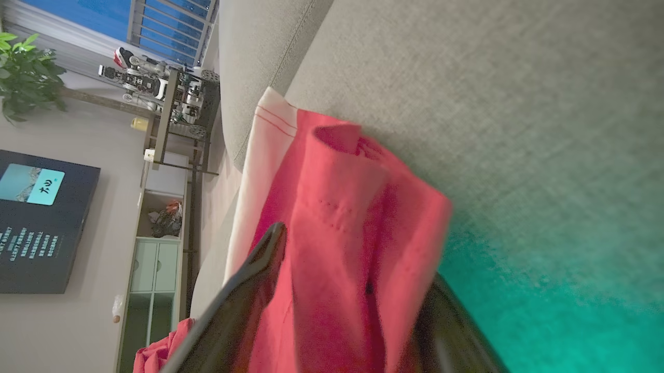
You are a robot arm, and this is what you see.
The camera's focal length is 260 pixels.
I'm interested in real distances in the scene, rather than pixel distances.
I want to know how far the spot at pixel (478, 130) is from the spot at pixel (183, 87). Round it. Answer in a sentence.

I get 2.8 metres.

quick check: the spot at pixel (103, 189) or the spot at pixel (57, 229) closer to cam? Answer in a sentence.

The spot at pixel (57, 229) is closest.

Checking: how far is the spot at pixel (57, 229) from the spot at pixel (103, 189)? Round it. Tell me briefly.

0.5 metres or so.

Depth to the spot at pixel (183, 87), please. Round it. Tell me briefly.

Approximately 2.3 metres.

From the viewpoint of this shot, is the spot at pixel (135, 74) under 3 metres away?

yes

Give me the depth of the spot at pixel (152, 53). Round it. Tell me briefly.

Somewhere near 2.9 metres.

